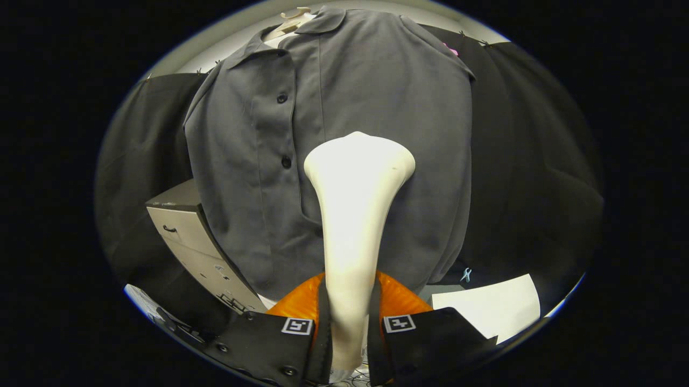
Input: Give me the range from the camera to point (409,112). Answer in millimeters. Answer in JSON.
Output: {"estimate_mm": 154}
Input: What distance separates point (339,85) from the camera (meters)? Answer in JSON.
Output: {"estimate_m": 0.159}
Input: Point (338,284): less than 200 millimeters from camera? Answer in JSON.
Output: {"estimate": true}
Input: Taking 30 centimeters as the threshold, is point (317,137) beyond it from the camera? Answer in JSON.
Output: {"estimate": false}
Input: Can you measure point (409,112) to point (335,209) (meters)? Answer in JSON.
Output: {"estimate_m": 0.137}
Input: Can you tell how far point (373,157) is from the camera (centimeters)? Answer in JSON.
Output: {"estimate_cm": 13.2}
